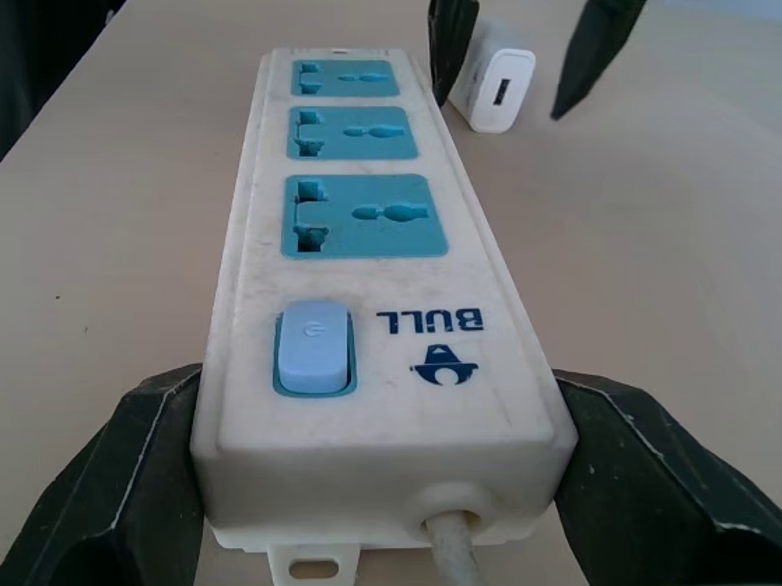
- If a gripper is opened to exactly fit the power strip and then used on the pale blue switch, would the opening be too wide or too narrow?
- Too wide.
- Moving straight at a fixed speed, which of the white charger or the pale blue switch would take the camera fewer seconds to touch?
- The pale blue switch.
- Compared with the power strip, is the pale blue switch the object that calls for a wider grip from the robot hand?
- No.
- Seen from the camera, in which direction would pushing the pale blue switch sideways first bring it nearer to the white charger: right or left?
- Right.
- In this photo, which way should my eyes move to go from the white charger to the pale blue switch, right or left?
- Left.
